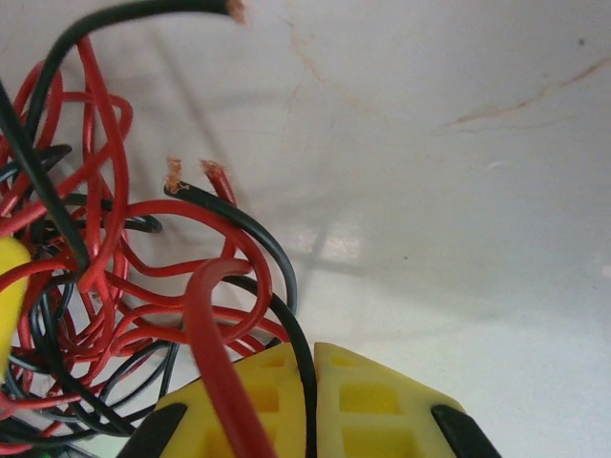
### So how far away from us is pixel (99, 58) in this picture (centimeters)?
Maybe 11.7 centimeters.

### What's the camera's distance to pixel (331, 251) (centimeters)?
The depth is 10.9 centimeters.

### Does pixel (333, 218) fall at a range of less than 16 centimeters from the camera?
yes

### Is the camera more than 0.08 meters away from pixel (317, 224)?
yes

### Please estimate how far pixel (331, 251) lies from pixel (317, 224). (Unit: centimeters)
Straight line: 0.9 centimeters.

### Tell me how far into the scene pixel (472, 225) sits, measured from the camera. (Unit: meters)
The camera is 0.089 meters from pixel (472, 225).

